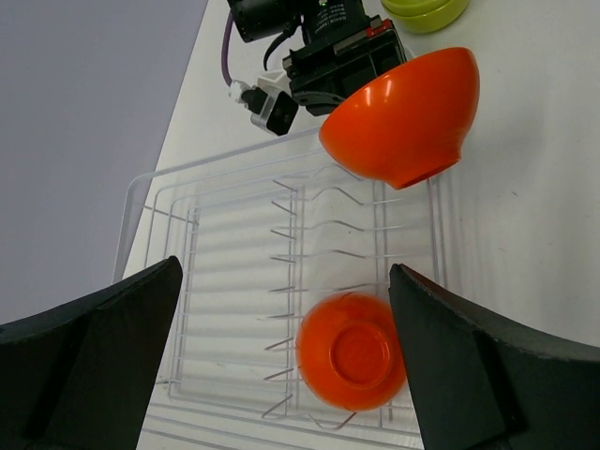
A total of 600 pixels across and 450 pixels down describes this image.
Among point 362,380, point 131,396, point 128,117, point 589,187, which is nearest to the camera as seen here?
point 131,396

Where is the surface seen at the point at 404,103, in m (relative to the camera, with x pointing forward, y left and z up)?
(0.202, -0.058, 0.068)

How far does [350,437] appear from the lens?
1.244 feet

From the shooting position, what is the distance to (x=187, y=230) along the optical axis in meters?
0.59

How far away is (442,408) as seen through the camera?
9.4 centimetres

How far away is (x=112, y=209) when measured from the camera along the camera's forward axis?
626 mm

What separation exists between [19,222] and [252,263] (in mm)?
333

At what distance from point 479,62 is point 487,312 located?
1.374 feet

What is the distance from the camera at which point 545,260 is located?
0.34 m

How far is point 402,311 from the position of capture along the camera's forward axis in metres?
0.13

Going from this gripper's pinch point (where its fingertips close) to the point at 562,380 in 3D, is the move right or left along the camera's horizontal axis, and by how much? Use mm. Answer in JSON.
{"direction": "right", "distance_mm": 43}

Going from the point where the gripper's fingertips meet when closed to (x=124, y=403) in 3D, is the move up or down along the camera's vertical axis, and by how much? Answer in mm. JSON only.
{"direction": "down", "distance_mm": 33}

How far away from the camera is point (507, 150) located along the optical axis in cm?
37.9

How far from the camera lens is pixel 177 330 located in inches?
21.54

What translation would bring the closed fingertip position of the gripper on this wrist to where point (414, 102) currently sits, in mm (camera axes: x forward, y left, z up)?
(52, -70, 86)

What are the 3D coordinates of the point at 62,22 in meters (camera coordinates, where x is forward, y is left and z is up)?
(0.533, 0.347, 0.300)

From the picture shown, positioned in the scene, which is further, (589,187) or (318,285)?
(318,285)

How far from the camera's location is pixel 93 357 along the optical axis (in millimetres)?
89

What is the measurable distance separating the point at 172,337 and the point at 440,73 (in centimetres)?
50.5

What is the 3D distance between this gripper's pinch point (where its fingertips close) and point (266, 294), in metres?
0.34

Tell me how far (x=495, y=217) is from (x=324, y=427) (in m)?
0.29

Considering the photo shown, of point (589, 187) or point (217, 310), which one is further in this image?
point (217, 310)

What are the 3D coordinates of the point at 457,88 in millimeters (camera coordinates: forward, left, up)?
(204, -89, 78)

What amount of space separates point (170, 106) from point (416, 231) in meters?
0.54

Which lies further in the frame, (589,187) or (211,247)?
(211,247)

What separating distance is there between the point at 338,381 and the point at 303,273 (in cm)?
18.1

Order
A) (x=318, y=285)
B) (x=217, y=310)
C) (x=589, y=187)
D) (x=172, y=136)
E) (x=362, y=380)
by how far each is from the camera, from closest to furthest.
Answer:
(x=362, y=380), (x=589, y=187), (x=318, y=285), (x=217, y=310), (x=172, y=136)
